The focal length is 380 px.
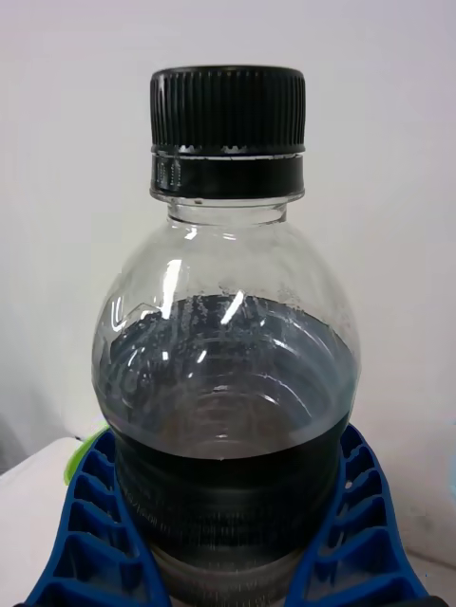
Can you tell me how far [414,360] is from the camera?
354 mm

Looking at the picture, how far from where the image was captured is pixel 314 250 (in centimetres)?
37.2

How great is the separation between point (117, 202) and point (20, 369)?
0.71m

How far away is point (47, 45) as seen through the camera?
1.596ft

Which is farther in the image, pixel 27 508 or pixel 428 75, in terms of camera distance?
pixel 27 508

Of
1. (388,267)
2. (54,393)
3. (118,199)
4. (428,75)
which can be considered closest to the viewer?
(428,75)

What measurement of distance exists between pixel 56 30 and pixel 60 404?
0.78 meters

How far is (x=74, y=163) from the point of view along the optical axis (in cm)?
54.6

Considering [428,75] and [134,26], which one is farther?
[134,26]

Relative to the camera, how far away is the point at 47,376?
91.3 centimetres

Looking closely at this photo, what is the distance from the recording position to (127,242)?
541 millimetres

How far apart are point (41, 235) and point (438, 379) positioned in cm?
66.8

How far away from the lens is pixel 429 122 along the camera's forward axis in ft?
0.92

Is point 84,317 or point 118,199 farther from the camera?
point 84,317

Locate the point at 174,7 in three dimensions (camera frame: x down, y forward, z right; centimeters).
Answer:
(-29.4, 36.1, -4.9)

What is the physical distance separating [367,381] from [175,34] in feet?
1.33

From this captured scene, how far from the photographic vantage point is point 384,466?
1.365ft

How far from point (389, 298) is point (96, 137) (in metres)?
0.42

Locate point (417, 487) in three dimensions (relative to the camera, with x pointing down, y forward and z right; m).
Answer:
(0.197, 0.399, 0.209)

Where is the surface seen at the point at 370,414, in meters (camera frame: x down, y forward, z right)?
(0.118, 0.404, 0.160)

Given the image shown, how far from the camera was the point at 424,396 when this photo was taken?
36.1cm

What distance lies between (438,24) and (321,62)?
84 mm

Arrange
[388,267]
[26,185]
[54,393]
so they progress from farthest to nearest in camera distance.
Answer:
[54,393] > [26,185] > [388,267]
